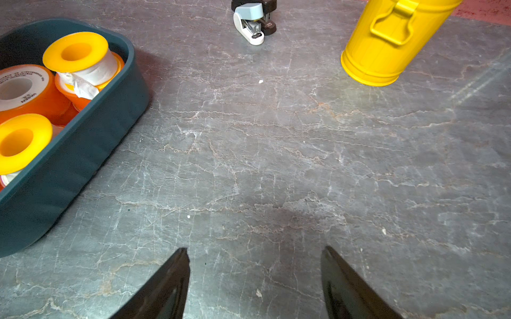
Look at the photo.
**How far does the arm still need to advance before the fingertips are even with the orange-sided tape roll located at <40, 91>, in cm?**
13.2 cm

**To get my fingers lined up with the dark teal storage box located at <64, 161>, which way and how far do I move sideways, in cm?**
17.1 cm to the left

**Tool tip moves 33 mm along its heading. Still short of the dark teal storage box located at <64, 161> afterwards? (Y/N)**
Y

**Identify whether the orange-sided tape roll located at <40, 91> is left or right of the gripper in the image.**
left

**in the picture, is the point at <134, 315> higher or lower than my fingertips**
lower

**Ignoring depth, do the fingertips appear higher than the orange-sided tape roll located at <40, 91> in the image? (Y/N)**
N

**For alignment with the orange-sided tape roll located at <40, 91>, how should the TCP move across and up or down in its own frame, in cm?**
22.5 cm to the left, then 6.1 cm up

